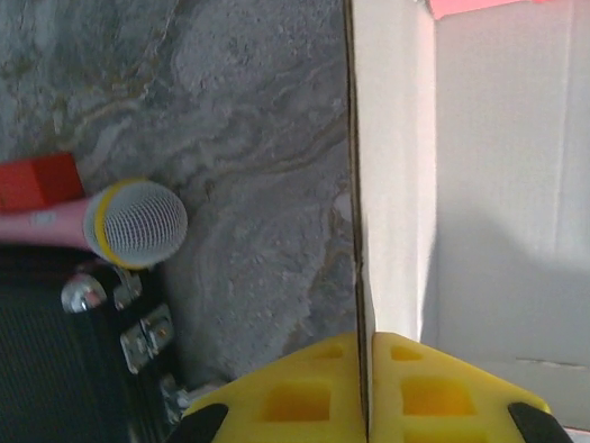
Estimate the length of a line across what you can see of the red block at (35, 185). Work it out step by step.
True size ≈ 3.1 cm
Opposite edges: (31, 159), (40, 208)
Size in the image = √((40 - 31)² + (208 - 159)²) = 50 px
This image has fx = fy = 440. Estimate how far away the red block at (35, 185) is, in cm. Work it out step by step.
Depth = focal length · true size / size in the image = 440 · 3.1 / 50 = 27.3 cm
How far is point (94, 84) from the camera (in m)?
0.272
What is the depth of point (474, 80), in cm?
21.3
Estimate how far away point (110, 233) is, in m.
0.237
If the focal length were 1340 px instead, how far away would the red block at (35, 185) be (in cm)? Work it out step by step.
Depth = focal length · true size / size in the image = 1340 · 3.1 / 50 = 83.1 cm
